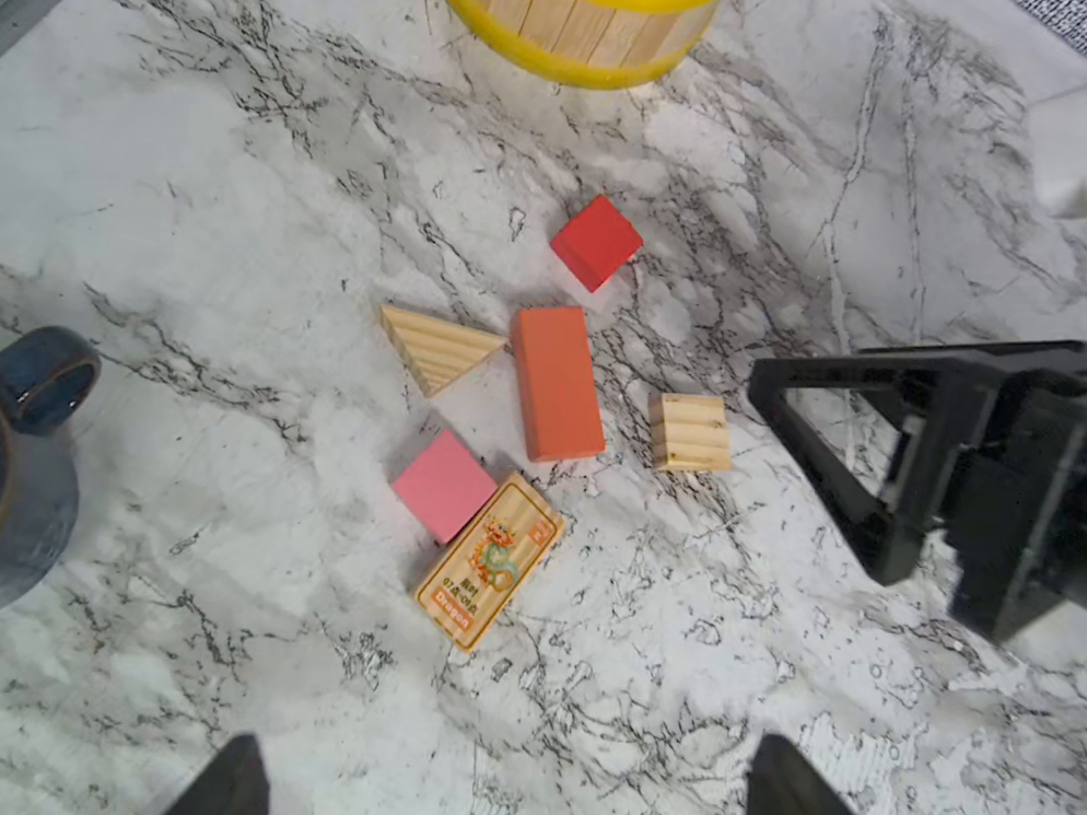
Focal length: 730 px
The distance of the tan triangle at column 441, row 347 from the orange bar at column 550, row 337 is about 4.7 centimeters.
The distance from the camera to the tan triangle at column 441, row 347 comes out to 29.8 centimeters.
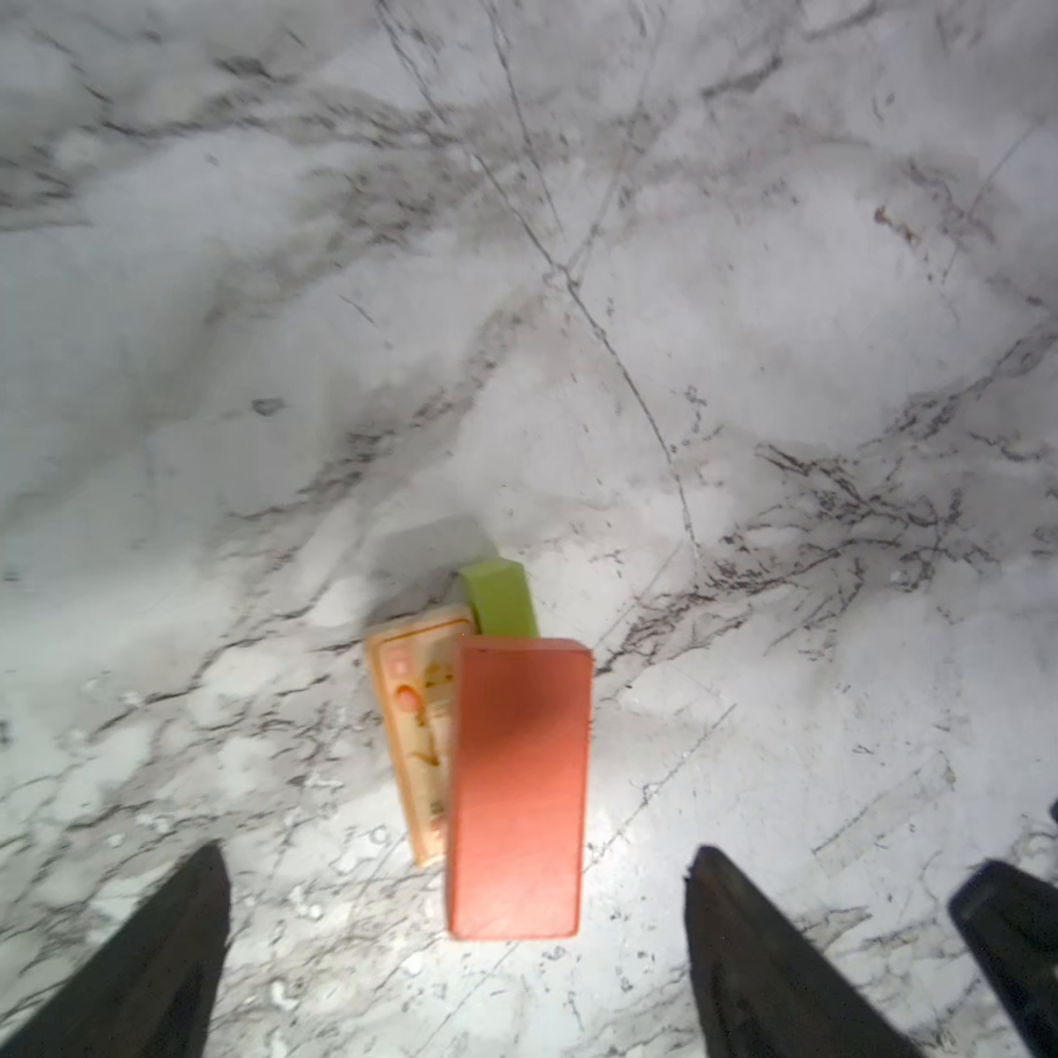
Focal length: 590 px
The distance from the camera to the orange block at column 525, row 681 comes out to 12.7 centimeters.
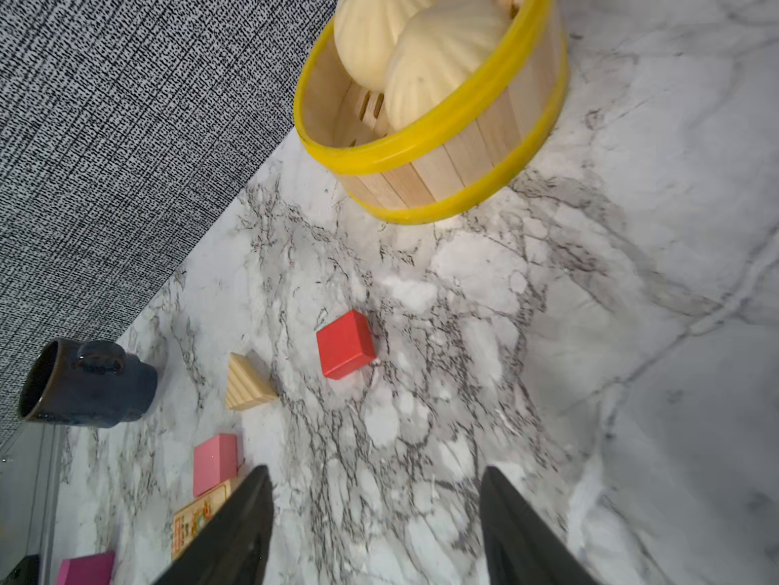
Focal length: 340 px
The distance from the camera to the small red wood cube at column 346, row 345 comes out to 20.3 centimeters.
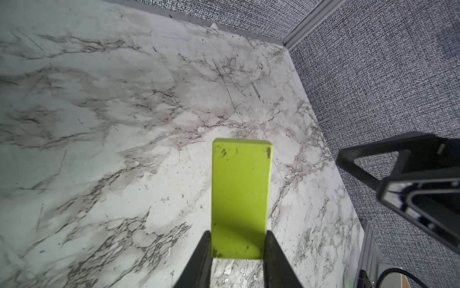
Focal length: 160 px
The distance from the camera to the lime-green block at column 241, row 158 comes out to 7.9 centimeters.
